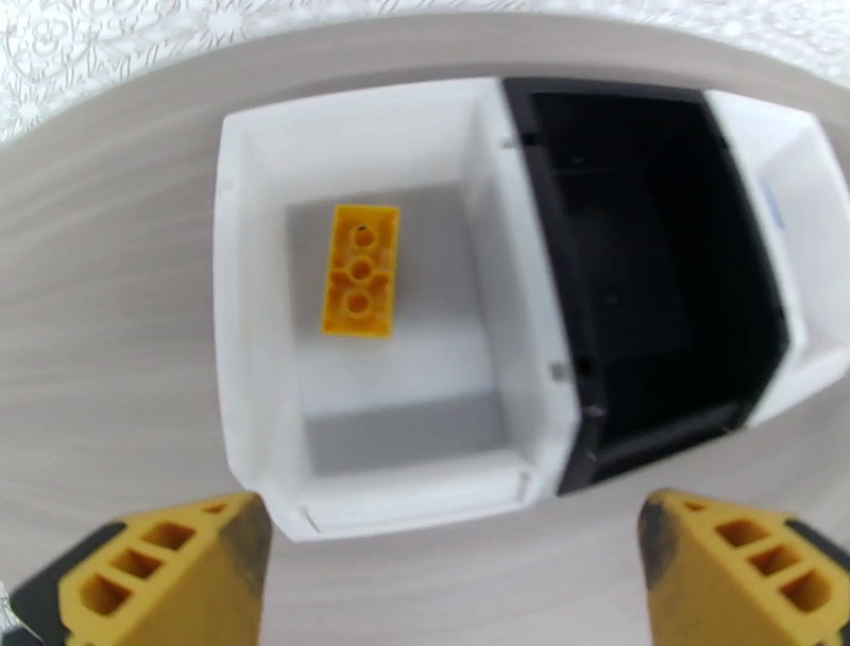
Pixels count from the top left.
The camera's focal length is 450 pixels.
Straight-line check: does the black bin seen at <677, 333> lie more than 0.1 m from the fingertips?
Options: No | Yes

Yes

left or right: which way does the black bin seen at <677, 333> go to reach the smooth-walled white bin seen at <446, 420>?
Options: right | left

left

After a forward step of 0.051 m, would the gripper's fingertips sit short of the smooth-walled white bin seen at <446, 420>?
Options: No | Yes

Yes

